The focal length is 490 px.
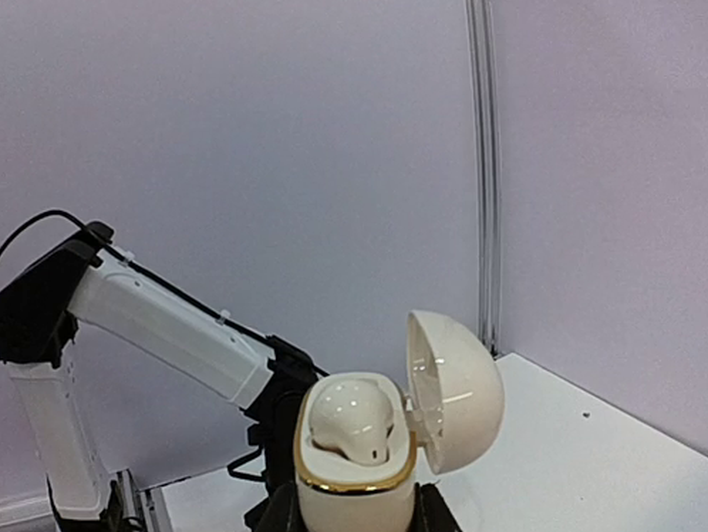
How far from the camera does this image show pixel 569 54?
0.644 metres

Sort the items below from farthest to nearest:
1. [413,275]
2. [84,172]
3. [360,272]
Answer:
[413,275] > [360,272] > [84,172]

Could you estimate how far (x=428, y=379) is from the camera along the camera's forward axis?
9.1cm

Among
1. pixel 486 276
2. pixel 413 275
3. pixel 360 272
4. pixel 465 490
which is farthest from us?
pixel 486 276

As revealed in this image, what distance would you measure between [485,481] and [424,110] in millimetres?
587

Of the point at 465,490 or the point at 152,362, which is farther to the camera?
the point at 152,362

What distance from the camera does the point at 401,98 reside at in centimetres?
75.1

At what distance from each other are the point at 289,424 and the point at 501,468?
38.3 centimetres

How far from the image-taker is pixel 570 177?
0.712 m

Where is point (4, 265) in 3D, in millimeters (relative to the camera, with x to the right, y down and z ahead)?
(-461, 1, 528)

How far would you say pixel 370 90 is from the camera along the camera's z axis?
0.720m

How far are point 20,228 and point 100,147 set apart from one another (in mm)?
149

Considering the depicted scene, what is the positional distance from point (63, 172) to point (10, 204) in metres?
0.084

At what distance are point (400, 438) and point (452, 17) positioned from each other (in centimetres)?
83.1

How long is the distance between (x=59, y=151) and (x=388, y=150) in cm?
49.4

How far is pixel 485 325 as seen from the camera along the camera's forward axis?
37.94 inches

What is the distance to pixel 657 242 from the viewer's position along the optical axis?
1.963 ft

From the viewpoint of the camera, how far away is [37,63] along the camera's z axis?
48.6cm

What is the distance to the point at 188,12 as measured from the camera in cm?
56.1

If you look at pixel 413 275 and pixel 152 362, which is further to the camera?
pixel 413 275

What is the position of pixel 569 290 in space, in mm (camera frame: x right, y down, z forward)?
(366, 43, 771)

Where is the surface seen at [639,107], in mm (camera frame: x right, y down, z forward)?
(396, -218, 569)

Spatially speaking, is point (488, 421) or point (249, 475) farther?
point (249, 475)
